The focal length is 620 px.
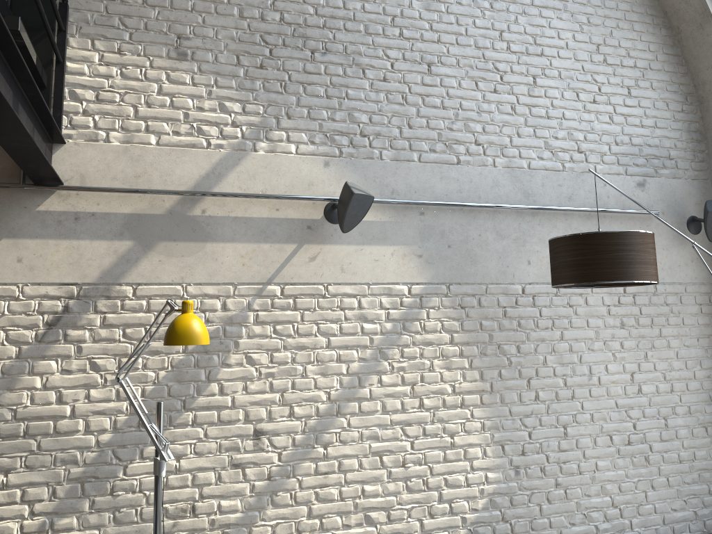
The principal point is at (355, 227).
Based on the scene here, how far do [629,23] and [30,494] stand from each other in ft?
16.4

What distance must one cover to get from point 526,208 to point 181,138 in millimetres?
2270

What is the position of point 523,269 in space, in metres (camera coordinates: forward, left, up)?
(4.12, -1.12, -0.28)

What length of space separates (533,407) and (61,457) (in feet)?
9.13

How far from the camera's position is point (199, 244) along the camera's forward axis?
3.50 metres

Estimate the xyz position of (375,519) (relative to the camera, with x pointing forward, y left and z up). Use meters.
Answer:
(3.57, -0.11, -1.69)

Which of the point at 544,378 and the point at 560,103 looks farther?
the point at 560,103

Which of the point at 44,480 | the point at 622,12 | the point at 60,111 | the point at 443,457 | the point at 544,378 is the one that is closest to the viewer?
the point at 44,480

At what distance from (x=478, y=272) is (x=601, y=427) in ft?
4.41

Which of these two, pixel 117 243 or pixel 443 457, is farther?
pixel 443 457

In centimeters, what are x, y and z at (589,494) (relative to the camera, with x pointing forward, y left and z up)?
(401, -152, -174)

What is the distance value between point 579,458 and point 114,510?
284 cm

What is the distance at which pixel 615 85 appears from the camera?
461 centimetres

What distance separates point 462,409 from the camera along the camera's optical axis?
3842mm

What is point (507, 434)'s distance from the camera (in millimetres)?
3898

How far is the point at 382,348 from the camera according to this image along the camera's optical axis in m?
3.74

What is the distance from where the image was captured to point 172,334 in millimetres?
2681

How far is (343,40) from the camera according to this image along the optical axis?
3.97 metres

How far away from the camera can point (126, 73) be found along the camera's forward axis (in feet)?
11.6

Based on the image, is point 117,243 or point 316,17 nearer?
point 117,243

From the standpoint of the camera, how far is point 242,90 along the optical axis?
147 inches

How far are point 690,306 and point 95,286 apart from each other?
4.03 metres

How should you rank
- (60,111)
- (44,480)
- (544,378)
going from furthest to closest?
(544,378) → (60,111) → (44,480)
